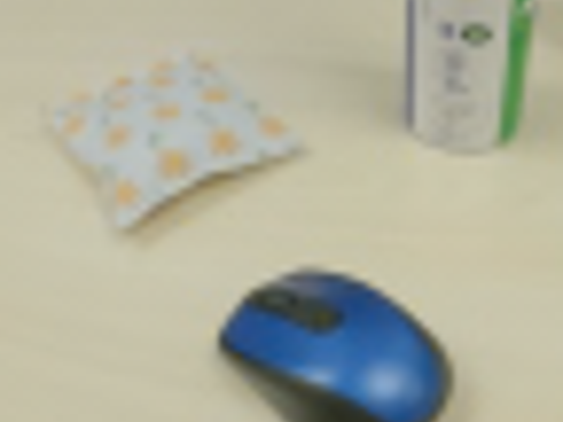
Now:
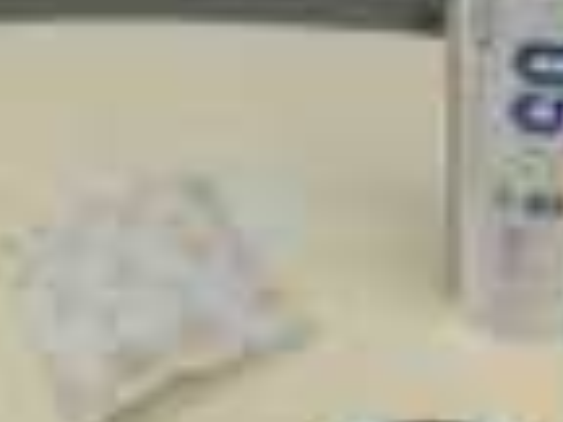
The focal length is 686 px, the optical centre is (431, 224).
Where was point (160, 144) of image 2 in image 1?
[167, 49]
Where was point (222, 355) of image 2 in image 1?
[245, 161]
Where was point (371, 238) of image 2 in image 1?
[344, 98]
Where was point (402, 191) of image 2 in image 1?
[364, 70]
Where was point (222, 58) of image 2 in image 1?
out of view
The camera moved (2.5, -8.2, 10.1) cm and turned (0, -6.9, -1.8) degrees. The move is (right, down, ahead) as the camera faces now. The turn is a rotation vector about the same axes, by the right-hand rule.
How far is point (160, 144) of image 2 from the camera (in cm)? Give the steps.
Match in image 1: (167, 49)
Lens distortion: too large to triangulate
Estimated depth ≈ 36.2 cm
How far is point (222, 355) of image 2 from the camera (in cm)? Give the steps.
Match in image 1: (245, 161)
Lens distortion: too large to triangulate
Estimated depth ≈ 24.3 cm
